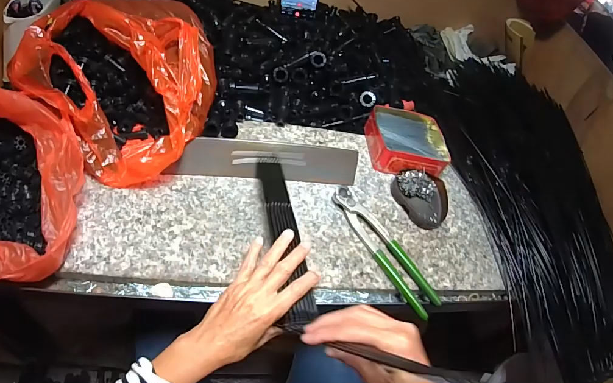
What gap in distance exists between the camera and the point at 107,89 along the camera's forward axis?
1.532 ft

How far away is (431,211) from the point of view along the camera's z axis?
0.55 m

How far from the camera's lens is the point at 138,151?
46.5 cm

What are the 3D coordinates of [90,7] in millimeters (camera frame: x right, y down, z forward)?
(-281, -271, 412)

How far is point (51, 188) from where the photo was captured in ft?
1.14

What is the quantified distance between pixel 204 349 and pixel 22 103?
0.35m

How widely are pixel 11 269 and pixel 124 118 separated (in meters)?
0.26

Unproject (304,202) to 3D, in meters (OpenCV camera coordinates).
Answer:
(-0.002, 0.015, 0.494)

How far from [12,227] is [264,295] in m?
0.31

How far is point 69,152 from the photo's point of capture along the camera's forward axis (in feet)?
1.21

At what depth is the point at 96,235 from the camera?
1.270 feet

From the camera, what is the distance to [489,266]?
523 mm

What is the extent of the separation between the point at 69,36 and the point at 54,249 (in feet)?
1.06

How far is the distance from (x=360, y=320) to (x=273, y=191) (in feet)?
0.70

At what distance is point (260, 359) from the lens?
0.99m

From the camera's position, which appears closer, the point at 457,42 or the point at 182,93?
the point at 182,93

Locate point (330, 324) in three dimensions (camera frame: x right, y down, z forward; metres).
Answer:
(0.021, 0.107, 0.291)

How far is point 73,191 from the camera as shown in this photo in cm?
36.8

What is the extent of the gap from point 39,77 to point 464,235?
63.0 centimetres
